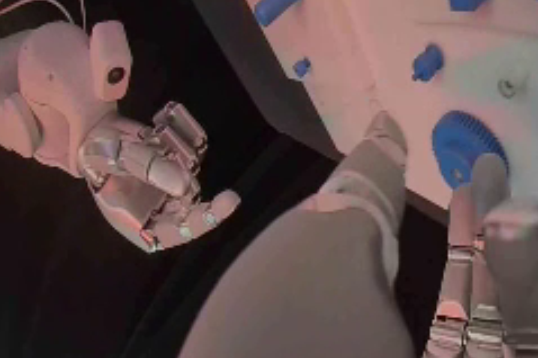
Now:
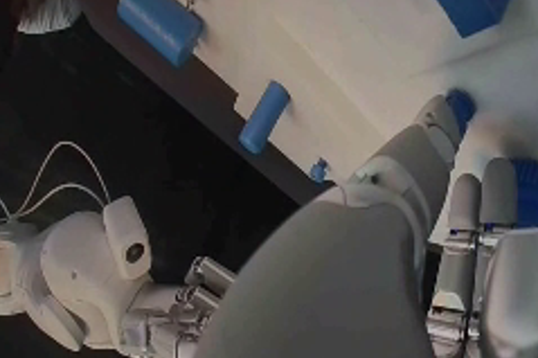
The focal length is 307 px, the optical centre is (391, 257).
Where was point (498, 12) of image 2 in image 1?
[475, 5]
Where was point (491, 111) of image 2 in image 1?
[453, 68]
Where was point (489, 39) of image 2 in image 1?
[466, 19]
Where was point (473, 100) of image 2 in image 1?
[444, 56]
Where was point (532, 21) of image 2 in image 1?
[493, 20]
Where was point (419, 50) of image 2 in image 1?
[418, 5]
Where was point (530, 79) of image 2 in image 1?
[483, 55]
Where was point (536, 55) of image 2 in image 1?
[491, 41]
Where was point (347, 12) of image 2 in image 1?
out of view
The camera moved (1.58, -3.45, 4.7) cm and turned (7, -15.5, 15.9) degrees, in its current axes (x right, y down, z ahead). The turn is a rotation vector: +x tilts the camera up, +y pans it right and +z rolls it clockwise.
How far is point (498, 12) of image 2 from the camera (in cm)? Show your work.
Match in image 1: (475, 5)
Lens distortion: too large to triangulate
Estimated depth ≈ 5.8 cm
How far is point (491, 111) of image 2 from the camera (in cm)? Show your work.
Match in image 1: (453, 68)
Lens distortion: too large to triangulate
Estimated depth ≈ 11.8 cm
